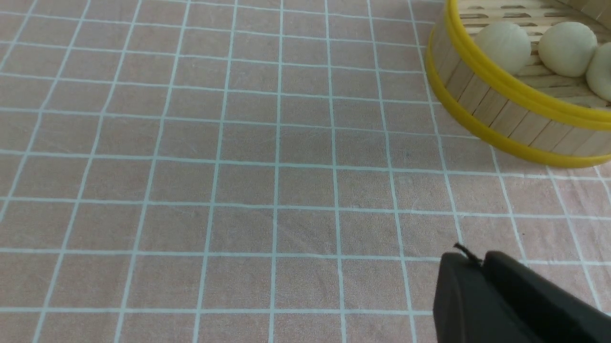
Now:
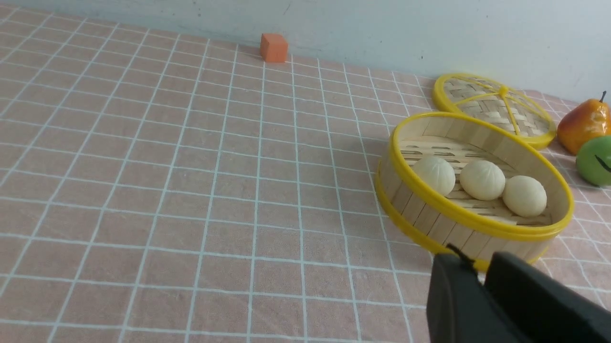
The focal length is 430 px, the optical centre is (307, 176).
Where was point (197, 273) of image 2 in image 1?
[213, 186]
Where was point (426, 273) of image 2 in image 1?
[486, 173]
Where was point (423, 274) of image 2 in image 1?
[482, 174]
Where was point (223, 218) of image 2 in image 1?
[240, 118]
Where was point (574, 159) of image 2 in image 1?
out of view
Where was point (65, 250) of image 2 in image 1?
[64, 166]
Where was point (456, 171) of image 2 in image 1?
[533, 39]
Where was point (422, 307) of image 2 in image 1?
[478, 215]
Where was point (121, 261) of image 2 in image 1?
[127, 176]
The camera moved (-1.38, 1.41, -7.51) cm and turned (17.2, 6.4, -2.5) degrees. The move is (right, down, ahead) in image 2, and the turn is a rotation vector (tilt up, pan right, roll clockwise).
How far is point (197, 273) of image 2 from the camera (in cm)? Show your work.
In image 1: (213, 186)
Lens distortion: small
Without the rotation = (213, 186) rotated by (-17.2, -6.4, 2.5) degrees = (151, 317)
Parallax in x = 151 - 197 = -46 px
Pixels from centre = 151 - 307 = -156 px
Depth = (focal length · move right - pixels from centre · move ahead) / parallax = (430 · (-1.38) - (-156) · (-7.51)) / (-46) = (-593.4 - 1171.56) / (-46) = -1764.96 / (-46) = 38.4 cm
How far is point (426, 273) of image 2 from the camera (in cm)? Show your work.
In image 1: (486, 173)
Lens distortion: small
Without the rotation = (486, 173) rotated by (-17.2, -6.4, 2.5) degrees = (436, 310)
Parallax in y = 310 - 273 = 37 px
Pixels from centre = 310 - 176 = 134 px
Depth = (focal length · move down - pixels from centre · move ahead) / parallax = (430 · 1.41 - 134 · (-7.51)) / 37 = (606.3 - (-1006.34)) / 37 = 1612.64 / 37 = 43.6 cm
